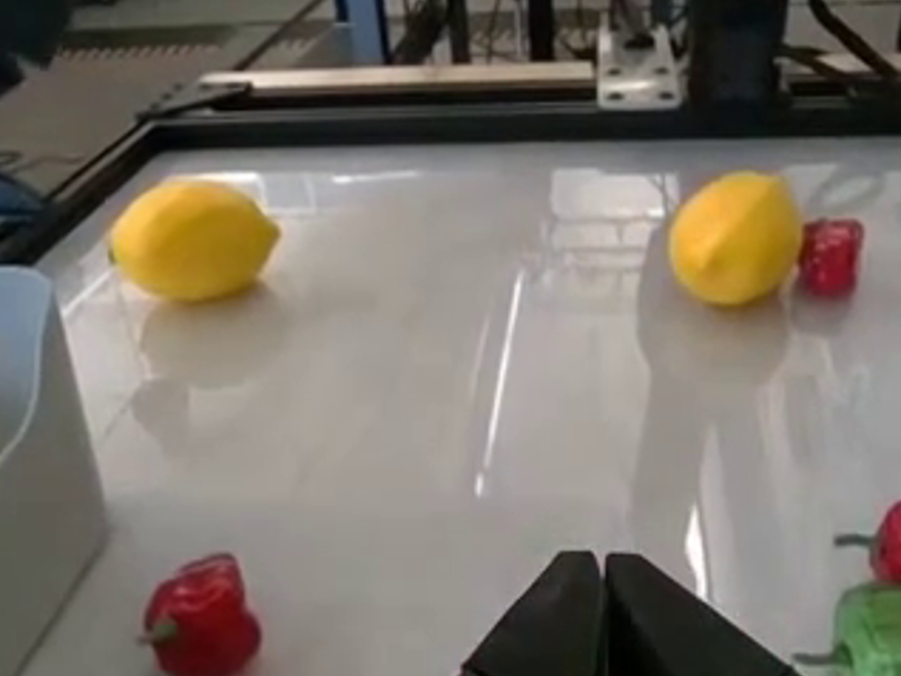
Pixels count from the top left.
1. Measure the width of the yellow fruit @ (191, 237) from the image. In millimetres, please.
roughly 59mm
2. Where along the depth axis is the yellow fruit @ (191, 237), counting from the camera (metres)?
roughly 0.391m
